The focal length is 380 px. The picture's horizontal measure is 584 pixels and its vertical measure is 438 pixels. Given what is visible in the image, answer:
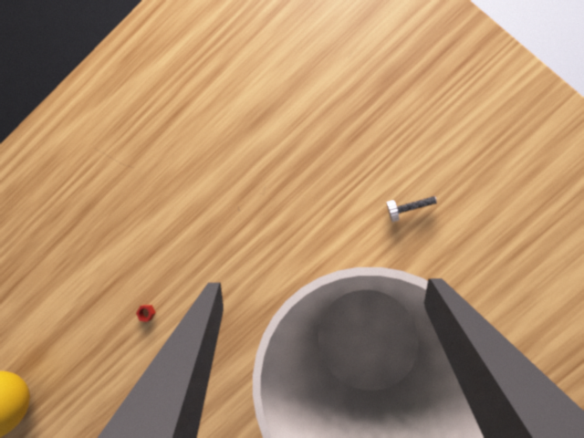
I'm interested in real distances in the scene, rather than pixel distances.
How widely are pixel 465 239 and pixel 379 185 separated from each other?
57mm

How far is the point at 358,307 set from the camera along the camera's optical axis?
0.711ft

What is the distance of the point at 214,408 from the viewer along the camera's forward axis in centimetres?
23.0

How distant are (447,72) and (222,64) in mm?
140

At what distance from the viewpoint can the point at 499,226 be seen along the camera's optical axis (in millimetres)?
211

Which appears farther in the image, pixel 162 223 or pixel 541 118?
pixel 162 223

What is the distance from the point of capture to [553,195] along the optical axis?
0.682 feet

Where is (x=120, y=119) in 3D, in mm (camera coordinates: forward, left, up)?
(258, 116, 67)

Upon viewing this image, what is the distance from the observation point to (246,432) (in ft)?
0.741

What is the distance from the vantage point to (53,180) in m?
0.263

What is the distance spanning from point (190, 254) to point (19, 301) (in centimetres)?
12.7

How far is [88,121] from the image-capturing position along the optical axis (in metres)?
0.262

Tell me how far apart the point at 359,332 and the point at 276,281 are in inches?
2.23

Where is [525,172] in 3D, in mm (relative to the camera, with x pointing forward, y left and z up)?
(211, -130, 26)

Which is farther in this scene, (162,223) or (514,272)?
(162,223)

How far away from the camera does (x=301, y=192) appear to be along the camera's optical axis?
232 millimetres
